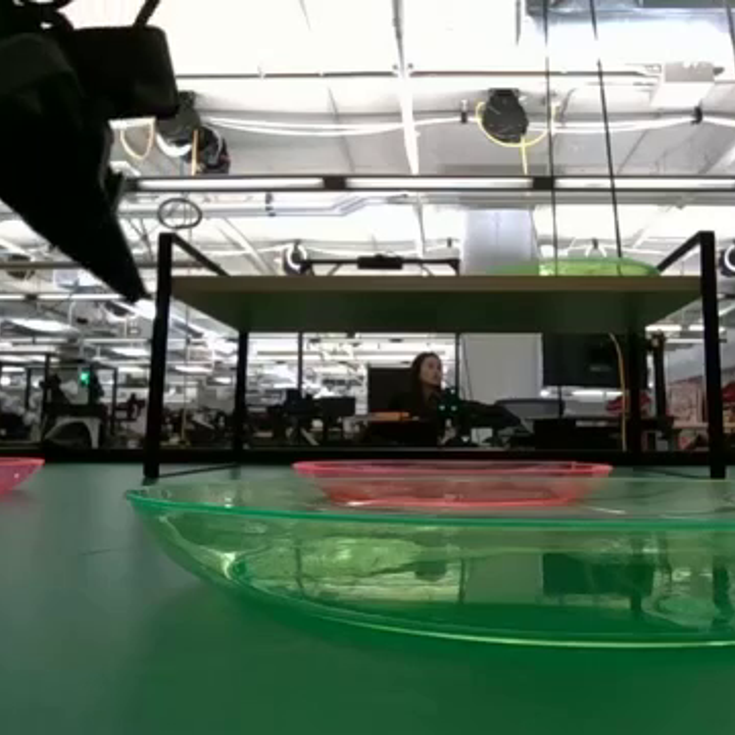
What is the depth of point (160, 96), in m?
0.369
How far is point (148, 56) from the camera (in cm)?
34.4
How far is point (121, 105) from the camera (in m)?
0.369
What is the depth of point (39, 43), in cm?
26.5
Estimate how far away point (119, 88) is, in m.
0.351
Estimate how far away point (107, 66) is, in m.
0.337
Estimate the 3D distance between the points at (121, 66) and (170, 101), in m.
0.038
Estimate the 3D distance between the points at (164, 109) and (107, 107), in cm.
3.0
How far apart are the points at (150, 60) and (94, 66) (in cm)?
2.7
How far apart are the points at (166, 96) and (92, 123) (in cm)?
7.2
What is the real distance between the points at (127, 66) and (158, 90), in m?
0.022
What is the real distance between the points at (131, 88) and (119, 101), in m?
0.016
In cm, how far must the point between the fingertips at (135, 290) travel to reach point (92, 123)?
8.7
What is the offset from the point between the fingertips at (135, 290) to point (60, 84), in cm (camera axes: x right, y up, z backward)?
-2.3, 9.7, 3.1
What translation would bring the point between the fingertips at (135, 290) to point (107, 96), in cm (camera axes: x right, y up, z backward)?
-1.5, 10.4, 0.0
